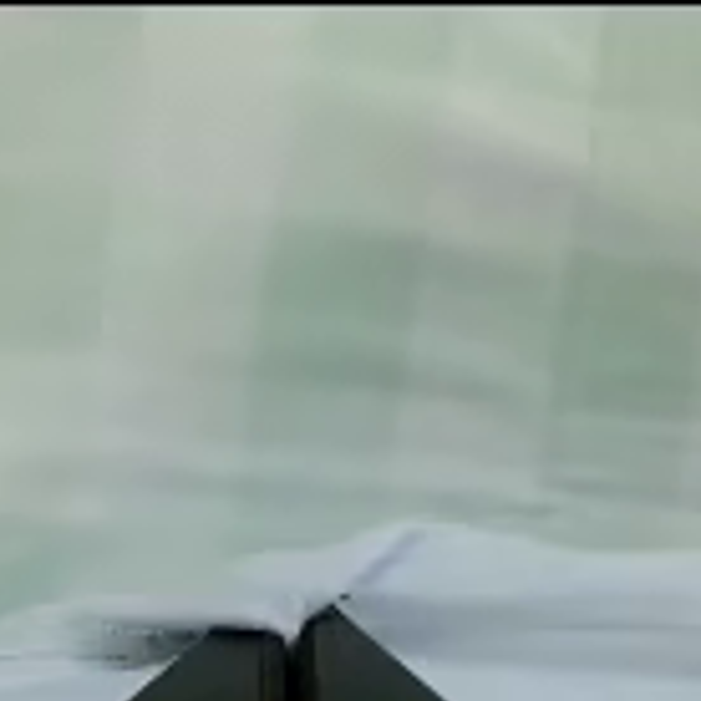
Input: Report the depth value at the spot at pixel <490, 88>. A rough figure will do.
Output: 31 centimetres.
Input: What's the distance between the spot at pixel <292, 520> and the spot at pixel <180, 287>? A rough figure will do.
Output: 6 centimetres.
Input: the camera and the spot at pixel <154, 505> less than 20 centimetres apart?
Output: No.
